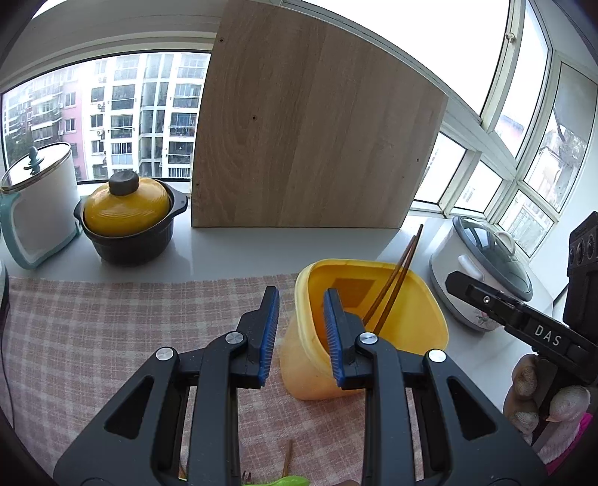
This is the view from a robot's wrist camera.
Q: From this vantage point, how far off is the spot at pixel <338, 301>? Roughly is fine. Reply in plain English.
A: The z-distance from the camera to the spot at pixel <338, 301> is 0.11 m.
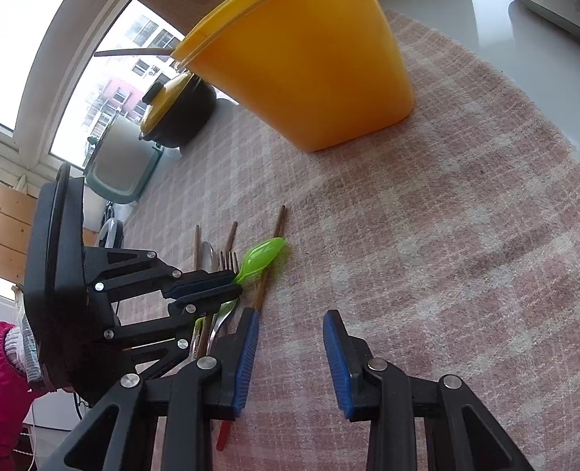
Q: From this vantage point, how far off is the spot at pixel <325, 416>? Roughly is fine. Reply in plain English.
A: The z-distance from the camera to the spot at pixel <325, 416> is 0.13 m.
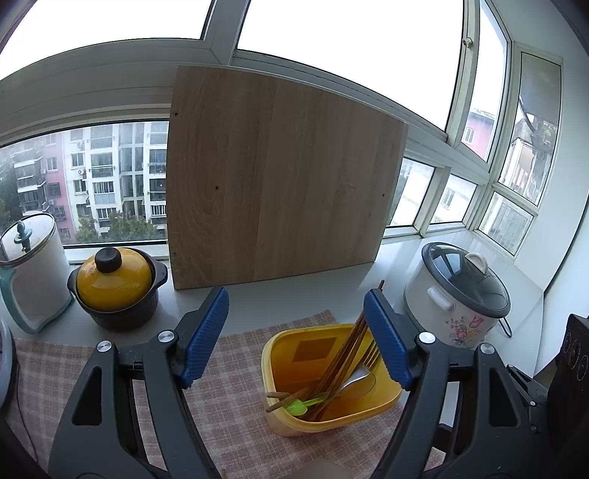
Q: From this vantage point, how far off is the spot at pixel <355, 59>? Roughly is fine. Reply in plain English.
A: The z-distance from the camera to the spot at pixel <355, 59> is 0.45 m.
